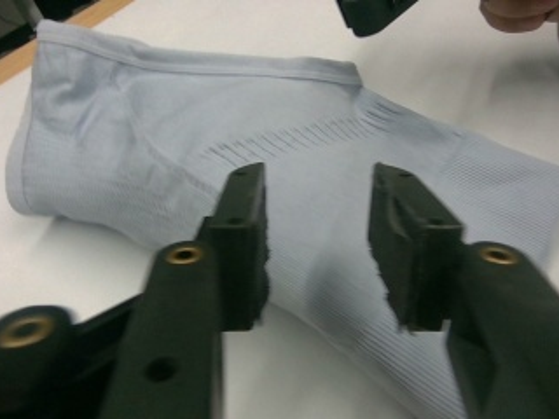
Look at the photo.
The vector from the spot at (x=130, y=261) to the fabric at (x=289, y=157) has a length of 10.3 centimetres.
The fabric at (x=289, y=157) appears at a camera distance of 19.8 centimetres.
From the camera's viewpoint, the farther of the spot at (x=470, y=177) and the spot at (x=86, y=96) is the spot at (x=86, y=96).
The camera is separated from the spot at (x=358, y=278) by 15.0 centimetres.
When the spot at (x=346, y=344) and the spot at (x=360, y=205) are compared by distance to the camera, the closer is the spot at (x=346, y=344).
